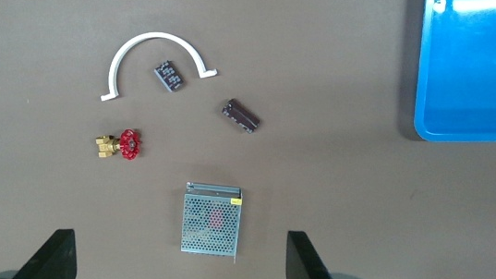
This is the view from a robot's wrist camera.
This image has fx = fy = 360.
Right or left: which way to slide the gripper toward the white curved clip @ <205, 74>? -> Right
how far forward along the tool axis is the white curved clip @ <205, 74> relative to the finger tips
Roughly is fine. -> ~43 centimeters
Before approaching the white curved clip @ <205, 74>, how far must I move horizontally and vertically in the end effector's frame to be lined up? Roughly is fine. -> 1 centimeter right, then 9 centimeters up
